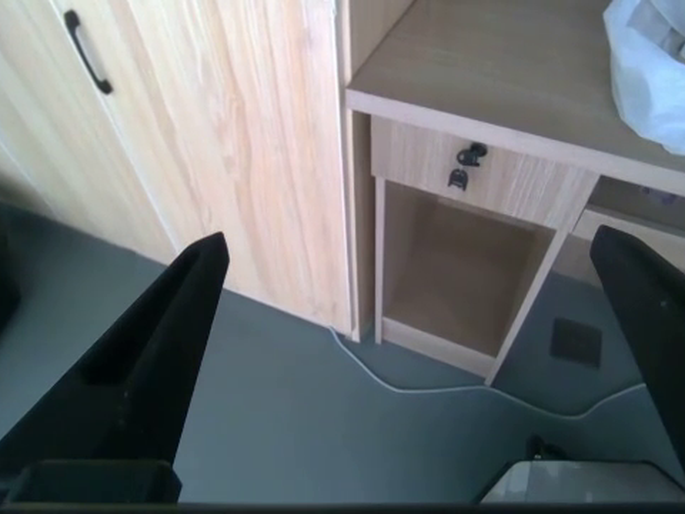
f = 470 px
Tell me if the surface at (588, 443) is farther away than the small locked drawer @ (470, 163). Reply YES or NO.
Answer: YES.
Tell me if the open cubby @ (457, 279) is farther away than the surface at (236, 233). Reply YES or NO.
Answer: YES.
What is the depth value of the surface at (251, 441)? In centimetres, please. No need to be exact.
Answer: 100 cm.
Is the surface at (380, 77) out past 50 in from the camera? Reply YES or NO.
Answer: NO.
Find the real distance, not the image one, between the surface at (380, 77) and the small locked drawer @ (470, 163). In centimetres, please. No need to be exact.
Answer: 16 cm.
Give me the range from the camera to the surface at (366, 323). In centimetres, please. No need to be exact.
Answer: 106 cm.
